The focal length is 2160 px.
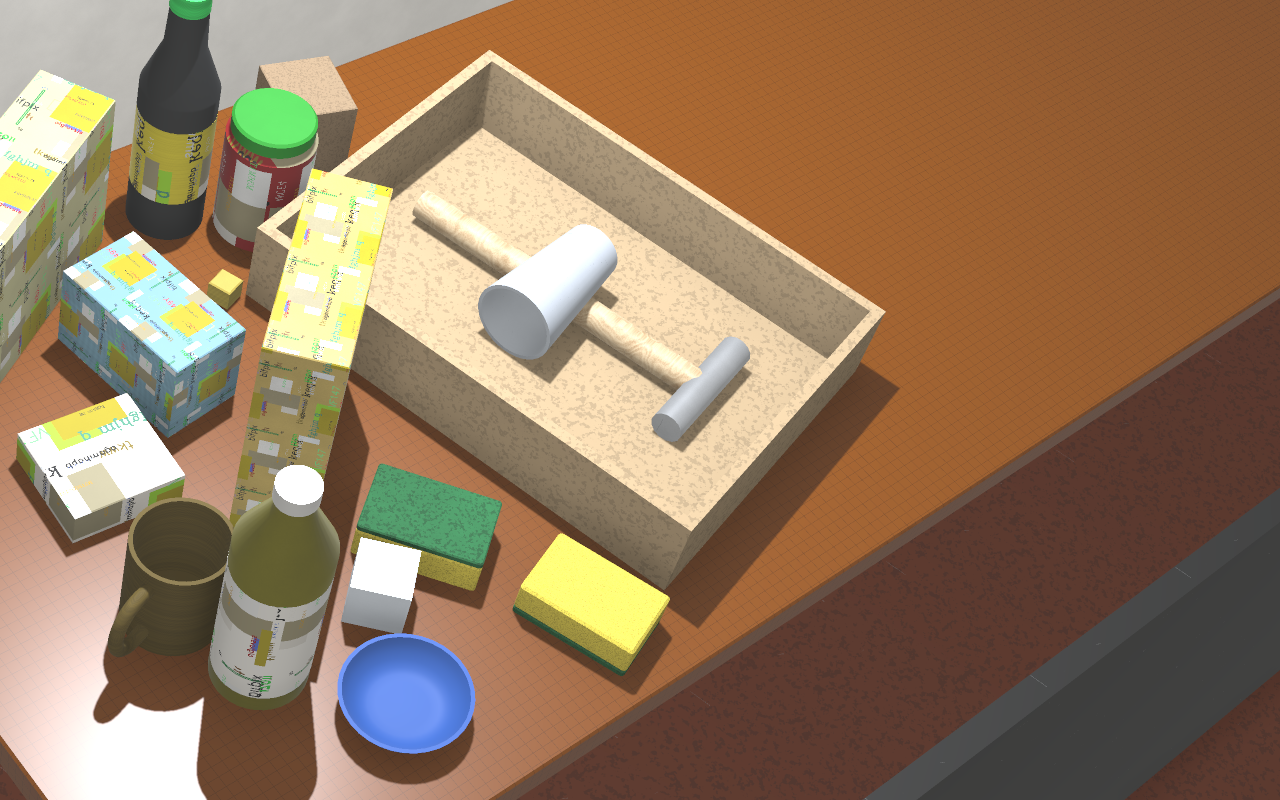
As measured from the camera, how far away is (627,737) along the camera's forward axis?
7.302ft

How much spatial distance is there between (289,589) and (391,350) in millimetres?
315

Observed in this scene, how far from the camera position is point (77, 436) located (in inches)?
59.56

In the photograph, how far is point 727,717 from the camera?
2.27 meters

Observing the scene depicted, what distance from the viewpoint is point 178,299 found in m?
1.55

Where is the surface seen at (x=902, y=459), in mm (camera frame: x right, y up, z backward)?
(211, -48, -1738)

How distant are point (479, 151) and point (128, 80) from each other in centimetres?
41.1

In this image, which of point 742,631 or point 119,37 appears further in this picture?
point 119,37

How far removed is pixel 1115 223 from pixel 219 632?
97.3 cm

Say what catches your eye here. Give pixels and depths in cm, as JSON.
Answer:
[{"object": "box", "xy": [150, 333], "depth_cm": 152.8}, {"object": "cup", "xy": [546, 292], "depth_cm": 166.2}]

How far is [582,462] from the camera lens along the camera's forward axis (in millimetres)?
1563

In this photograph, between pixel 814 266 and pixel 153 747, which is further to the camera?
pixel 814 266

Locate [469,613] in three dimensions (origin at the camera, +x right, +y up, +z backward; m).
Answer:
(-0.121, -0.152, -1.538)

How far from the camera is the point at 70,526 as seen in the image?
148.2 cm

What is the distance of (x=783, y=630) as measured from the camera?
2.36 m

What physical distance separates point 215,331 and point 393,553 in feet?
0.68

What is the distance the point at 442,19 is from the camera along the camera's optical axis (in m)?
2.33
